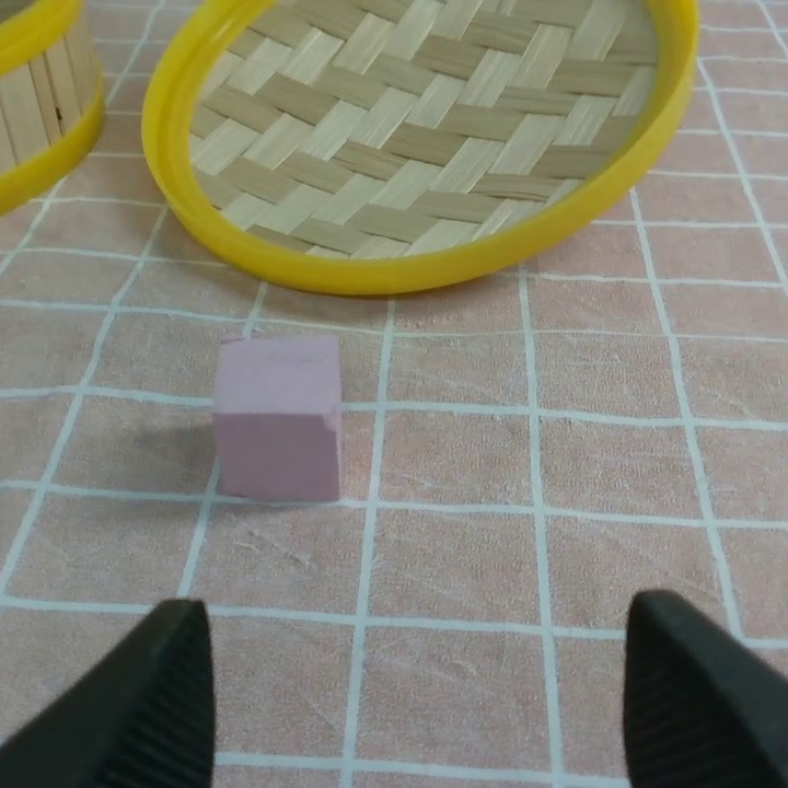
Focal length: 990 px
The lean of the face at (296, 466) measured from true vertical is 0°.
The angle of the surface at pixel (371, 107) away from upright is 72°.
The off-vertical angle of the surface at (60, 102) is 2°.
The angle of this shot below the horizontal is 42°.
